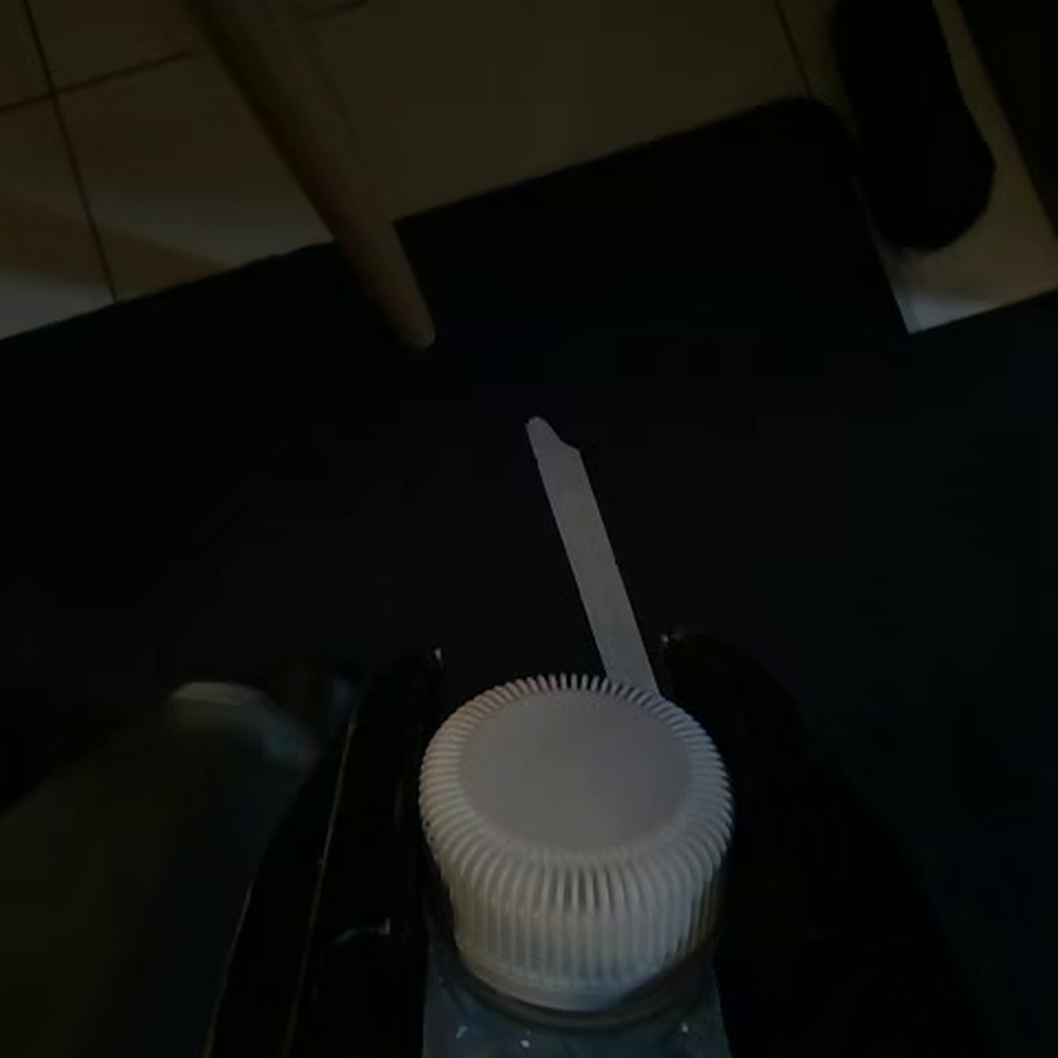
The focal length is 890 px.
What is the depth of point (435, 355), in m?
0.644
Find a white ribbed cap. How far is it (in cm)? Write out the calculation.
Pixel: (574, 792)
Edge pixels: (576, 677), (576, 1008)
Span in pixels = 1008 - 677 = 331 px
Actual span ~ 2.8 cm
Distance = focal length * actual span / span in pixels = 890 * 2.8 / 331 = 7.5 cm
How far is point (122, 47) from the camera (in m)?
0.664
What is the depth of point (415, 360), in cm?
64.4
